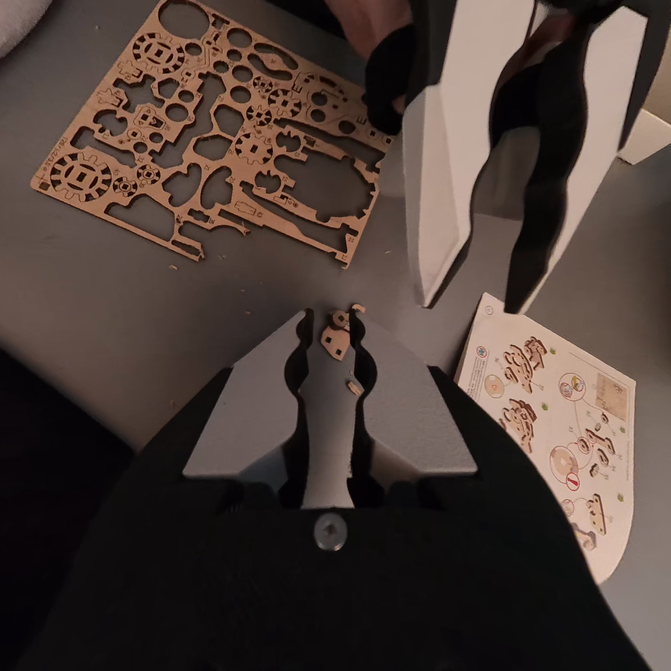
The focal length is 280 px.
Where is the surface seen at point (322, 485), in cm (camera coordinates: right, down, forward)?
(-0.8, 8.8, 16.5)

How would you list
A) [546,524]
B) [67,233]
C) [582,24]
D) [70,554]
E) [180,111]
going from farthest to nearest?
[180,111], [67,233], [70,554], [582,24], [546,524]

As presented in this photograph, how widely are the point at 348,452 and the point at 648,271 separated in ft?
0.951

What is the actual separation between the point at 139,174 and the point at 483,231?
9.18 inches

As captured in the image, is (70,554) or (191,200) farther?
(191,200)

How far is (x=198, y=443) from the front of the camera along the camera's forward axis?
0.231 feet

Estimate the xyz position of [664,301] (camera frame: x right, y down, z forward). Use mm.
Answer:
(273, -28, 233)

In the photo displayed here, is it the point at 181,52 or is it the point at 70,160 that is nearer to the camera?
the point at 70,160

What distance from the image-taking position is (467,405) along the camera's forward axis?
81mm

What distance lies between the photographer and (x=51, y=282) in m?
0.154

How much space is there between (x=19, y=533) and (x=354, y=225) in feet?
0.740

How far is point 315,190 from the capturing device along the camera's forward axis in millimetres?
190

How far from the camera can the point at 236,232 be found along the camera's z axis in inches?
6.96

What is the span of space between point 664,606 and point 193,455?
0.330m

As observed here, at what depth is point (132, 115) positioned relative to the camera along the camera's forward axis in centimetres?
17.1

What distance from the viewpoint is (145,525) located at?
55 mm

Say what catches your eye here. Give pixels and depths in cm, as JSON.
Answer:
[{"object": "white box", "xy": [646, 138], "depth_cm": 22.5}, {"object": "punched-out wooden parts sheet", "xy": [217, 145], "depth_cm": 18.2}]

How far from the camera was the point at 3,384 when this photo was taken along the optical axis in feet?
0.427
